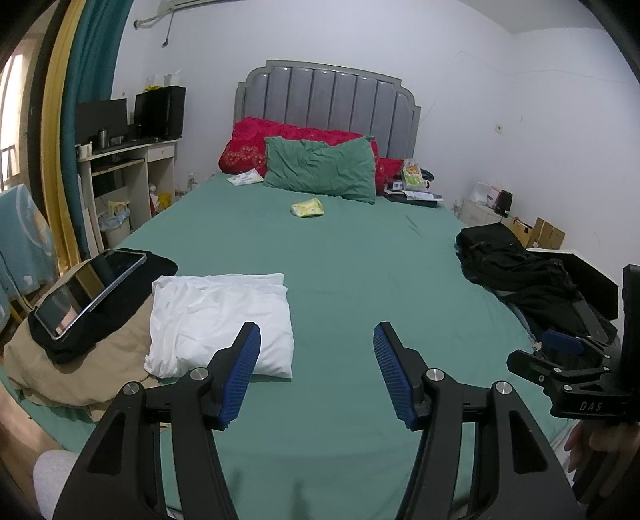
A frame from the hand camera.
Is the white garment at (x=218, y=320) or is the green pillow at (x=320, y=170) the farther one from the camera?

green pillow

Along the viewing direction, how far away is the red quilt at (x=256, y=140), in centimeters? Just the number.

136.2

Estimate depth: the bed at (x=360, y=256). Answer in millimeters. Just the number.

682

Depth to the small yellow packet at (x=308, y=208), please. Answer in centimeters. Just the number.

92.9

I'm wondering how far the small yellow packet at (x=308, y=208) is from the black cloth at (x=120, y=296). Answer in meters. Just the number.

0.738

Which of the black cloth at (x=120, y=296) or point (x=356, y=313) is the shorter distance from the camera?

black cloth at (x=120, y=296)

